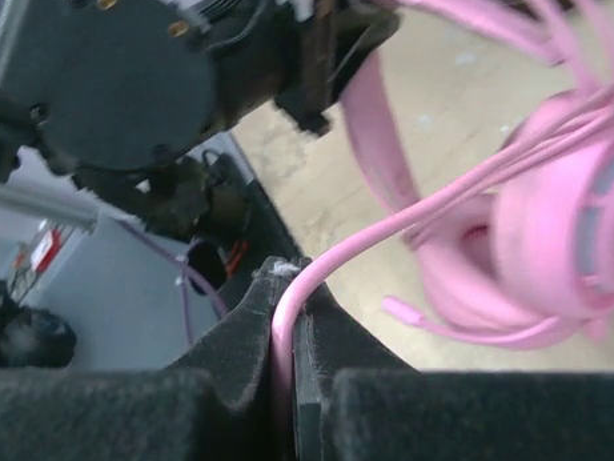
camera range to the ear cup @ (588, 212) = 24 centimetres.
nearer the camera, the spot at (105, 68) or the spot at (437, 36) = The spot at (105, 68).
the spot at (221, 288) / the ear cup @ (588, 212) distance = 50 centimetres.
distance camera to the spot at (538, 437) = 3 centimetres.
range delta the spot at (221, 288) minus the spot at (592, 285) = 43 centimetres.
